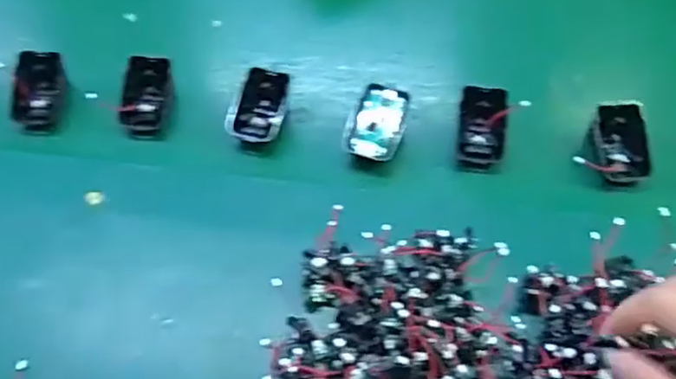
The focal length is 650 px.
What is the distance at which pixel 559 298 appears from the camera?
0.48 metres

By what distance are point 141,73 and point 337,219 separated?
0.754 feet

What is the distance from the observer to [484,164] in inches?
22.56

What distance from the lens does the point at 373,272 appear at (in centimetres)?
47.6

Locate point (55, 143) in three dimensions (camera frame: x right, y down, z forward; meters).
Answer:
(-0.253, -0.042, 0.583)

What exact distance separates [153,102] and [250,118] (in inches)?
3.86

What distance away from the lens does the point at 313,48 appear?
662 mm

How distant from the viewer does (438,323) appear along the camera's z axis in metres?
0.45

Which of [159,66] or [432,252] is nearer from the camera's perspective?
[432,252]

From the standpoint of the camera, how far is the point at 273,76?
58.5cm

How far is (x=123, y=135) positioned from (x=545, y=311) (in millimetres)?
393

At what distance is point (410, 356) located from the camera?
433 millimetres

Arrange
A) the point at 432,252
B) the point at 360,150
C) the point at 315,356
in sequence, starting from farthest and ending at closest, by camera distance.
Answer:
the point at 360,150
the point at 432,252
the point at 315,356

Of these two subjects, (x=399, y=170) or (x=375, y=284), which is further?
(x=399, y=170)

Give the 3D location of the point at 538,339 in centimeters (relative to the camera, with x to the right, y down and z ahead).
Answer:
(14.1, 10.6, 45.7)

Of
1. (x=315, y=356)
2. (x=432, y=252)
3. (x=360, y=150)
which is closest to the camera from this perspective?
(x=315, y=356)

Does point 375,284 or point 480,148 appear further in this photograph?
point 480,148

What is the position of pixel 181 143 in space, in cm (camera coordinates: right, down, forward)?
(-14.2, -4.2, 58.8)

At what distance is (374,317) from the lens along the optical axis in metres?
0.46

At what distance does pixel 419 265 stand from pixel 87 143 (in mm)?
319

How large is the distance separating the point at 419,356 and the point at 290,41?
365mm

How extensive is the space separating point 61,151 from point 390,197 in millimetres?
295

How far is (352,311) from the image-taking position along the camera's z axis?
46.3 centimetres
